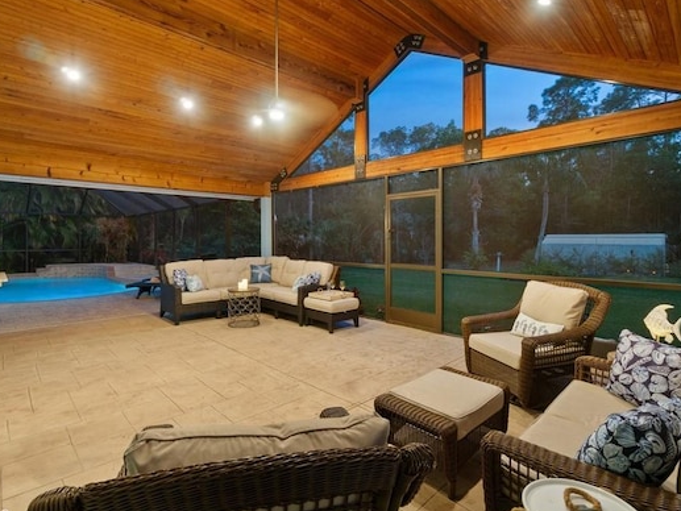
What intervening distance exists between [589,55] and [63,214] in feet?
48.8

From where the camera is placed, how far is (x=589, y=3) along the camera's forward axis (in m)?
2.94

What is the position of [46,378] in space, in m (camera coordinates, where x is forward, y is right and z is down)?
(3.49, -2.79, 1.17)

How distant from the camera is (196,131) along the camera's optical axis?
6067mm

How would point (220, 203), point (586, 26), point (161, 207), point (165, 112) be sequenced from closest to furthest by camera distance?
point (586, 26)
point (165, 112)
point (220, 203)
point (161, 207)

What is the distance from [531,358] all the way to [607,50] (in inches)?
122

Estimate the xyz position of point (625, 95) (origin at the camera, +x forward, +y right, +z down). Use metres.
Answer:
(3.64, 2.86, -1.61)

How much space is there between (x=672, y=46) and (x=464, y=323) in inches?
115

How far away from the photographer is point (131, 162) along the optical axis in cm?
634

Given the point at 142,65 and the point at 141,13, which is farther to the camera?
the point at 142,65

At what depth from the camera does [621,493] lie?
3.75 ft

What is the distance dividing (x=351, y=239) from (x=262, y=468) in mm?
5820

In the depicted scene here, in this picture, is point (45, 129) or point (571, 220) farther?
point (45, 129)

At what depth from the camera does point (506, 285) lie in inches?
180

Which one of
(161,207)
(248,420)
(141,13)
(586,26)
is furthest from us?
(161,207)

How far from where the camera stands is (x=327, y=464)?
860 millimetres

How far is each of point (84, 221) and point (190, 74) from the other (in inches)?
420

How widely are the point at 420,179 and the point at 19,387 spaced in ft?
17.0

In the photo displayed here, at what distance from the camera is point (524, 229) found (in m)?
4.41

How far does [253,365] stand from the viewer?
3847mm

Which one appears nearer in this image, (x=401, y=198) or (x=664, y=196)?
(x=664, y=196)

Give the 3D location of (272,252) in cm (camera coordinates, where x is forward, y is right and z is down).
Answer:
(814, -153, -8)

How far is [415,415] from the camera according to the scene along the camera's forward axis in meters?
1.99
